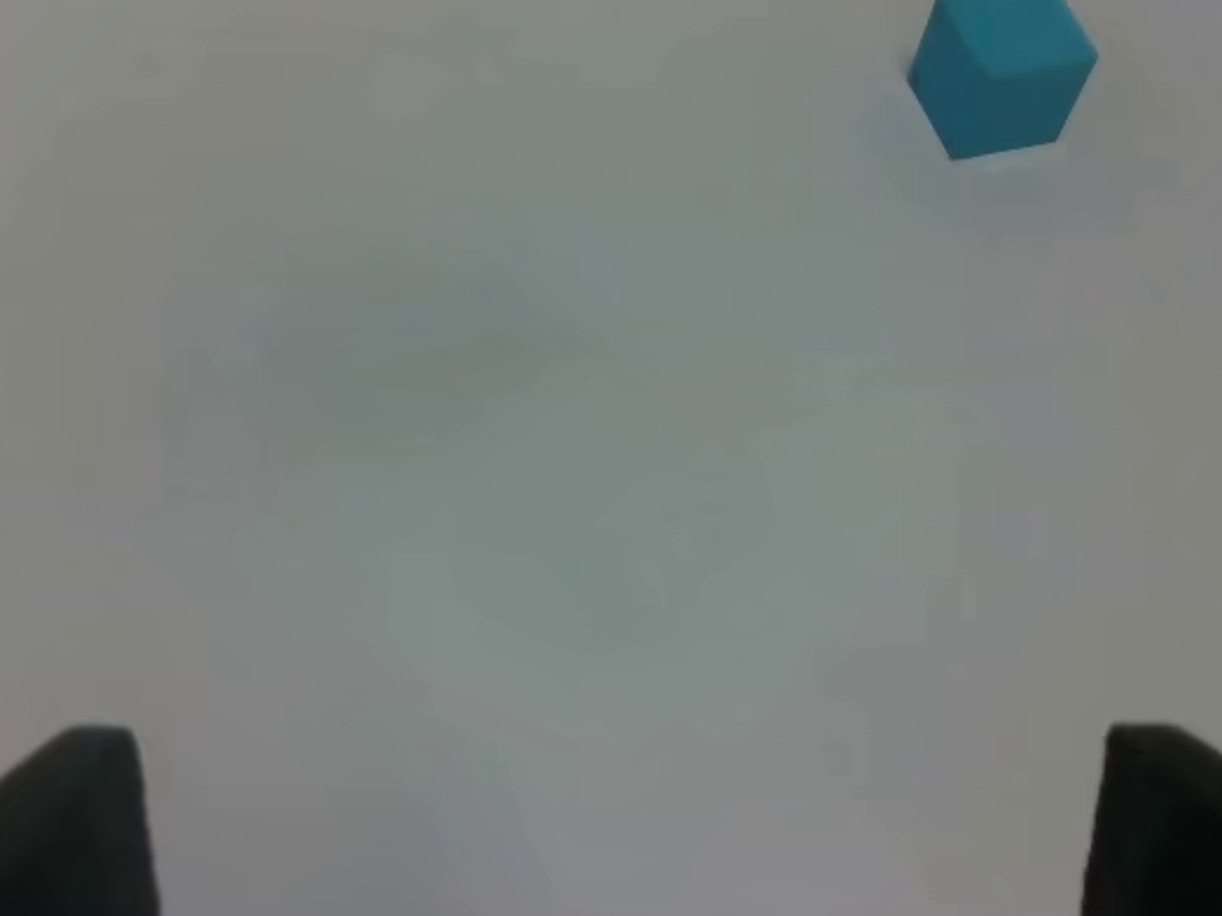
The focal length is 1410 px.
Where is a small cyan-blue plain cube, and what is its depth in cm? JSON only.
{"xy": [1003, 64], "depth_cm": 43.7}
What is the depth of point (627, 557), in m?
0.373
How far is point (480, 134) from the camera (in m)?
0.447
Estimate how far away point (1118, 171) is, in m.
0.468
